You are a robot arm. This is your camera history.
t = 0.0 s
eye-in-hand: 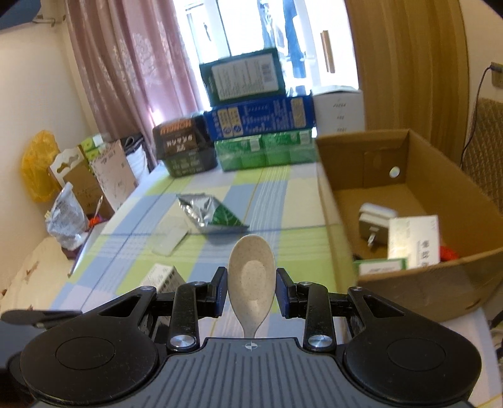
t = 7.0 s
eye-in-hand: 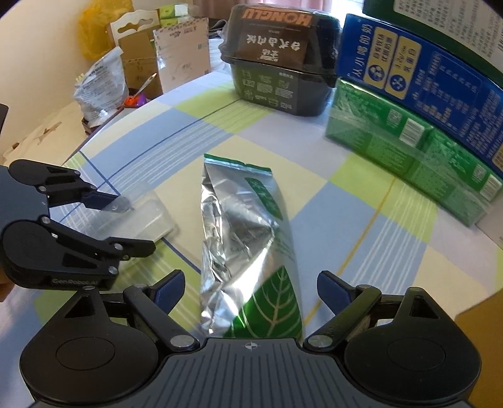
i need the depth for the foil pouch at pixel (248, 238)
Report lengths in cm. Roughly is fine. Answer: 18 cm
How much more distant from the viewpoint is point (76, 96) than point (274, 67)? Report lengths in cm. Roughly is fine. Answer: 43 cm
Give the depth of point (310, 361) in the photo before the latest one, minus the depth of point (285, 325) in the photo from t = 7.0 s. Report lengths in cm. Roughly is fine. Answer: -10 cm
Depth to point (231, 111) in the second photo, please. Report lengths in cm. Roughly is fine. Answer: 35 cm
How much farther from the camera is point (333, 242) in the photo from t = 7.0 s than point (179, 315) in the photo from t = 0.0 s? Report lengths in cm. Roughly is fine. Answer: 15 cm
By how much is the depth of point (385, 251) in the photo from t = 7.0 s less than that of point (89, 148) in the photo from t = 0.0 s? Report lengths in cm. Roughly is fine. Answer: 105 cm
